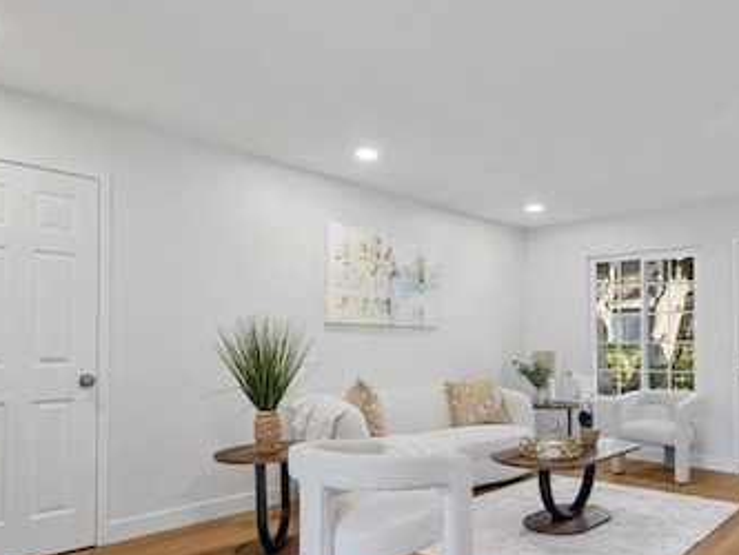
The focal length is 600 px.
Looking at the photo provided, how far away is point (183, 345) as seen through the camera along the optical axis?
3.96 m

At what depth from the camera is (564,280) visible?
618 cm

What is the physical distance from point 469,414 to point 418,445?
38.5 inches

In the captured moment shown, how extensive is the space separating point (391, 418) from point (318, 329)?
0.86 meters

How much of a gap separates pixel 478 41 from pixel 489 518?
268 centimetres

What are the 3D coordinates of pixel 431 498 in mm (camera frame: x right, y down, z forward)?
(282, 982, 2575)

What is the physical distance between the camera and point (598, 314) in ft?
19.3

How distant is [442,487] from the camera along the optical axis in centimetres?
237

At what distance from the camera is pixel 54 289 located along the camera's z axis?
140 inches

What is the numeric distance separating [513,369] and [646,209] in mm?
2096

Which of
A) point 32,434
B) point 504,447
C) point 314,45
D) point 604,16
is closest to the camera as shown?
point 604,16

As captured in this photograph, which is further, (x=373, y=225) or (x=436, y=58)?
(x=373, y=225)

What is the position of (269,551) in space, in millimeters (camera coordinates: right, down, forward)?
(-511, 1457, 3173)

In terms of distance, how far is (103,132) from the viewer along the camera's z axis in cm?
384

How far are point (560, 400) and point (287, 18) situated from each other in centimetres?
449

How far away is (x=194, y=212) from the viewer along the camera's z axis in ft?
13.6

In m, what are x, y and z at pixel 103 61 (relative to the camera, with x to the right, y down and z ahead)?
(-1.18, -0.97, 3.15)

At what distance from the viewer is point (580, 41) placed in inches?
103

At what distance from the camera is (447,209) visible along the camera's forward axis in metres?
5.80

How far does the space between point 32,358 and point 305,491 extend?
1869mm

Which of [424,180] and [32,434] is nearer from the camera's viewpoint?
[32,434]

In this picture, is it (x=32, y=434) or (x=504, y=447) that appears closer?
(x=32, y=434)

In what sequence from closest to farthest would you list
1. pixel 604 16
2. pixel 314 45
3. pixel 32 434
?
pixel 604 16 < pixel 314 45 < pixel 32 434
